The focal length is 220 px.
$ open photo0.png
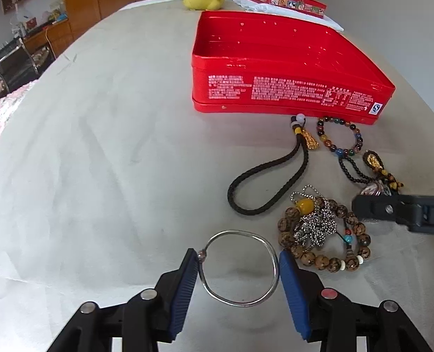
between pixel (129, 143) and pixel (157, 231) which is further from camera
pixel (129, 143)
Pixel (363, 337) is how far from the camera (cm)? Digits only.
9.9
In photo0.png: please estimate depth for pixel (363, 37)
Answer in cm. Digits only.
74.6
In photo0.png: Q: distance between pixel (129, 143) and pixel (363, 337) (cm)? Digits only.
27.3
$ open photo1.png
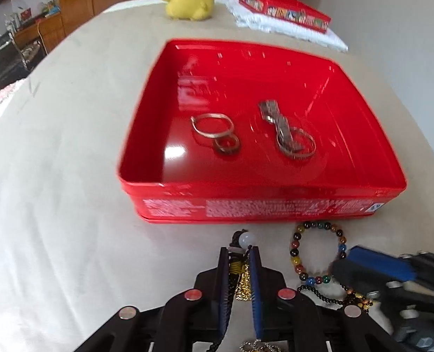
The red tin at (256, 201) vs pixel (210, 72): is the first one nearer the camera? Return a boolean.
True
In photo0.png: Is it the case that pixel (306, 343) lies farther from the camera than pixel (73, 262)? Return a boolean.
False
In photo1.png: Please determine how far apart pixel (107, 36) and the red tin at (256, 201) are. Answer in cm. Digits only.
55.5
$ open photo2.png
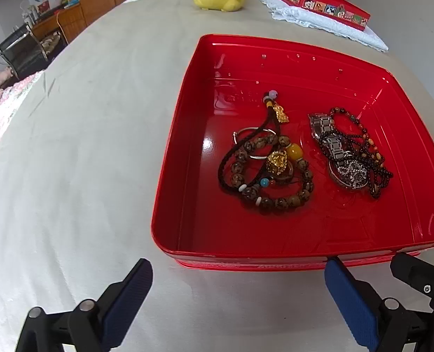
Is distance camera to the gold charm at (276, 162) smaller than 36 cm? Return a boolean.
True
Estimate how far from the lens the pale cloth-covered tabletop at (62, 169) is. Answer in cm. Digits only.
20.1
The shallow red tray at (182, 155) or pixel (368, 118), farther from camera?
pixel (368, 118)
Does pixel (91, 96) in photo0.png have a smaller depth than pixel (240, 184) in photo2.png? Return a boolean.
False
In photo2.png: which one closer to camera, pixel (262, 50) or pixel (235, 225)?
pixel (235, 225)
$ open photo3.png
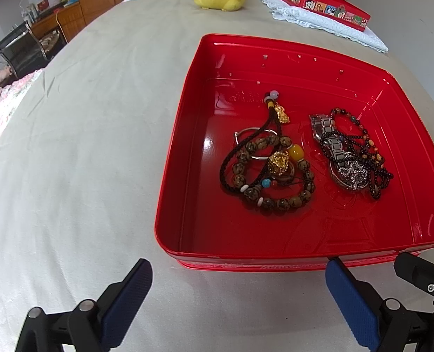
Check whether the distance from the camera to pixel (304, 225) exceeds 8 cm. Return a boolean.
True
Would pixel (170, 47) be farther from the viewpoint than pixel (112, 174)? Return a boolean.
True
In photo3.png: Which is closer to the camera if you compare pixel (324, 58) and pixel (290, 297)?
pixel (290, 297)
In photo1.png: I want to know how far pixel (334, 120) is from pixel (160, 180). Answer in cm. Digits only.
25.6
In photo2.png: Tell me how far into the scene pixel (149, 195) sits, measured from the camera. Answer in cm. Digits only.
18.4
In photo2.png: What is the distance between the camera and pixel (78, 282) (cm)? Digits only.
14.4
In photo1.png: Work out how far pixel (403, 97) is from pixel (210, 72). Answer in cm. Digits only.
111.0
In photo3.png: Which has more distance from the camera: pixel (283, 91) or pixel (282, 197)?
pixel (283, 91)
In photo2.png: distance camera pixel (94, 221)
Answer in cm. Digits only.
17.2
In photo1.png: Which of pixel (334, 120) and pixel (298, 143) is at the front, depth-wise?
pixel (298, 143)
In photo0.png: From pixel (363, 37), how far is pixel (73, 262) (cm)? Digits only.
132.5
